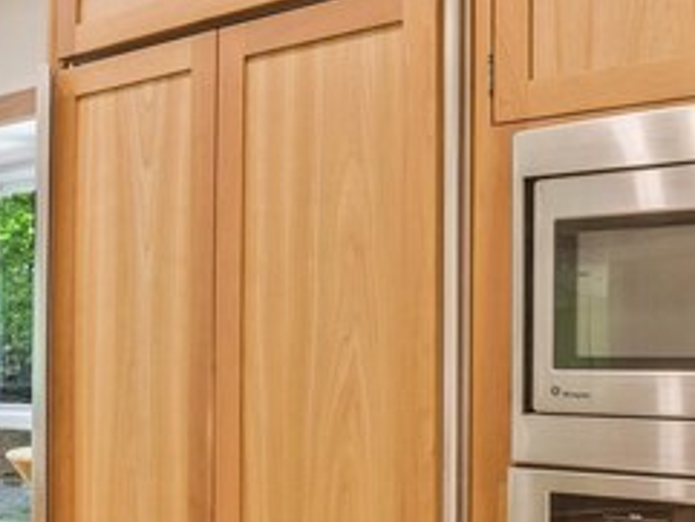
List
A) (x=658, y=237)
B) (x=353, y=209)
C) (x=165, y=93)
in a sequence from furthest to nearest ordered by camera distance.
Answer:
(x=165, y=93) > (x=353, y=209) > (x=658, y=237)

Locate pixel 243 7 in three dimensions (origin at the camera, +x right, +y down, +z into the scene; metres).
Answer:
(-0.16, -0.40, 1.56)

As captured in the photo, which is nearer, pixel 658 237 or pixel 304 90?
pixel 658 237

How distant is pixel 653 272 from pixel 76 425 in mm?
1123

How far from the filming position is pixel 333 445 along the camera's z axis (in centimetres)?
138

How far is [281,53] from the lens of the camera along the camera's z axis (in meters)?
1.52

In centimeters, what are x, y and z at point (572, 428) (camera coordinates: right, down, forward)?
(29, 22, 115)

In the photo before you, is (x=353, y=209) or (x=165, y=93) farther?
(x=165, y=93)

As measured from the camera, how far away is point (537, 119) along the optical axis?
1.27 metres

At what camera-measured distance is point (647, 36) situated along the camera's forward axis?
119 centimetres

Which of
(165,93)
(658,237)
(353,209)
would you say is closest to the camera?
(658,237)

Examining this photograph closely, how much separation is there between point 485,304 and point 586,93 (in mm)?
308

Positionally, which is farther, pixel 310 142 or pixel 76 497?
pixel 76 497

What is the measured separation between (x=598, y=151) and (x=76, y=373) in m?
1.07

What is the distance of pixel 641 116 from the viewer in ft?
3.76

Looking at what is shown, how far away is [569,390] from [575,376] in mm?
20

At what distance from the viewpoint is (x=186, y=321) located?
5.24ft

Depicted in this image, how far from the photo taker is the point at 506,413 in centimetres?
124

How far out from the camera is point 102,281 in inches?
68.4

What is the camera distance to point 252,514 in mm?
1458

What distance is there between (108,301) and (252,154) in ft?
1.37

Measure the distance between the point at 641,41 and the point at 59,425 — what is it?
48.6 inches

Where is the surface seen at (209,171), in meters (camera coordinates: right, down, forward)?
(-0.23, -0.14, 1.59)
